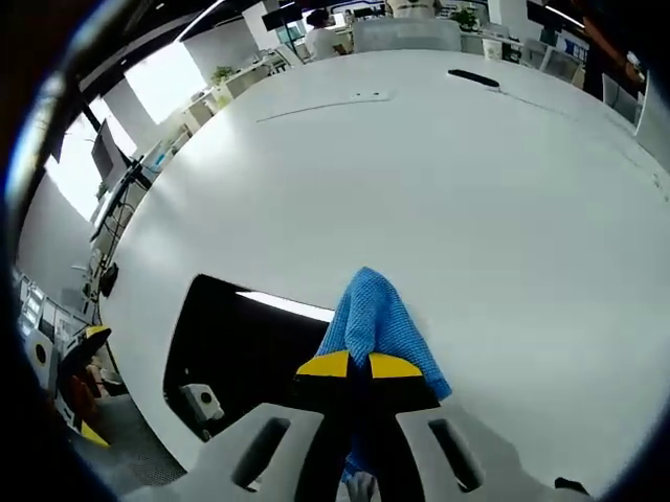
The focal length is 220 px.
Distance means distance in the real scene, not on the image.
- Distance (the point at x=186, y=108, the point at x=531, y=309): 5.035 meters.
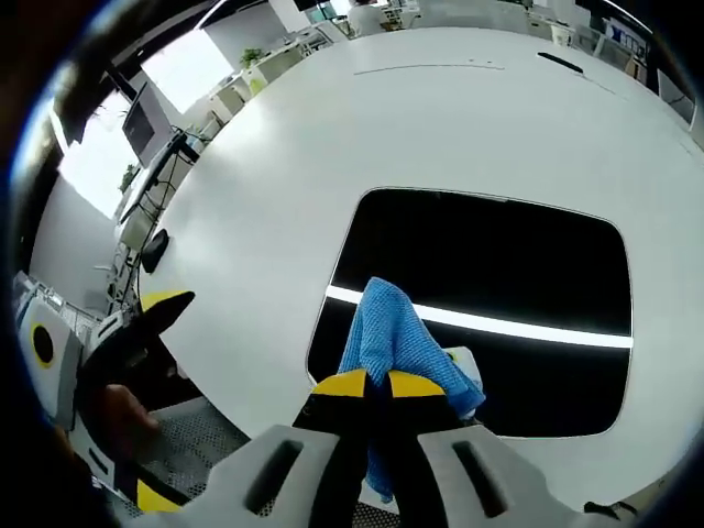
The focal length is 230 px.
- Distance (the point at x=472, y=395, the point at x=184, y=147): 1.008 meters.
